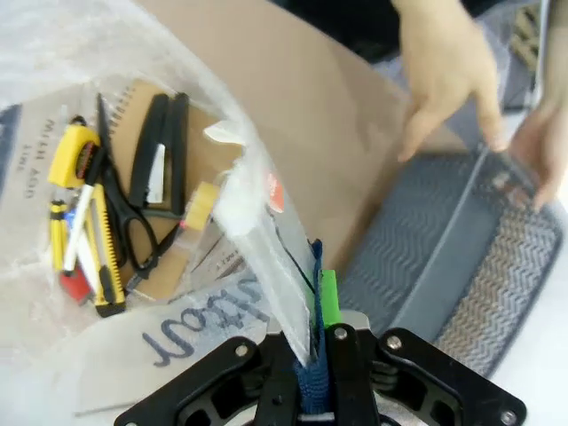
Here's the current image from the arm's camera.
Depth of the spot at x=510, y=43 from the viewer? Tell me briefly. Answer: Around 148.2 centimeters.
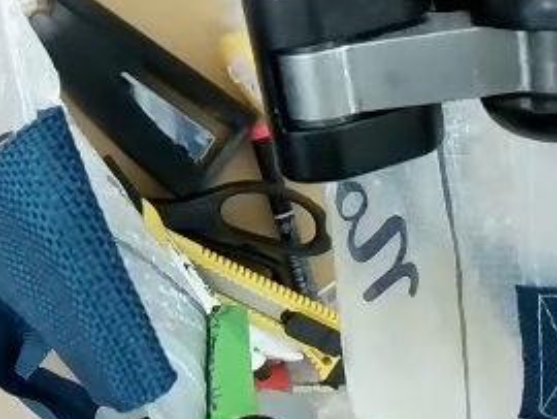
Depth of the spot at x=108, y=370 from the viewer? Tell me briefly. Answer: Around 10.8 centimeters.
